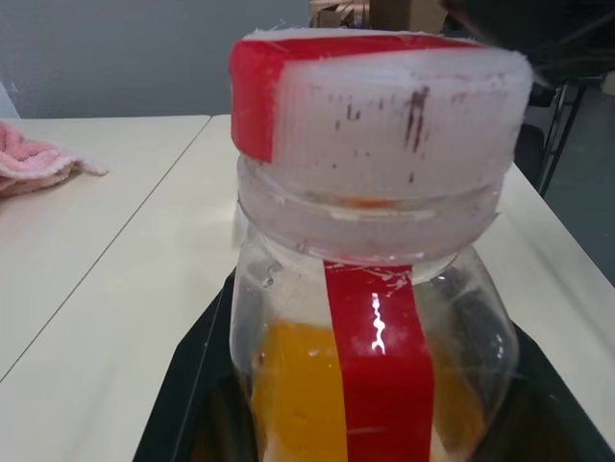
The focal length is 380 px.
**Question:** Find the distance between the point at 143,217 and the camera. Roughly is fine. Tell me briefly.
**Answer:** Maybe 402 mm.

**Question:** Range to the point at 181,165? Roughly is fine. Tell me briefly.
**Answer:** Estimated at 501 mm.

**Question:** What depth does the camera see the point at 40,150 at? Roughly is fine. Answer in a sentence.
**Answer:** It's 507 mm away.

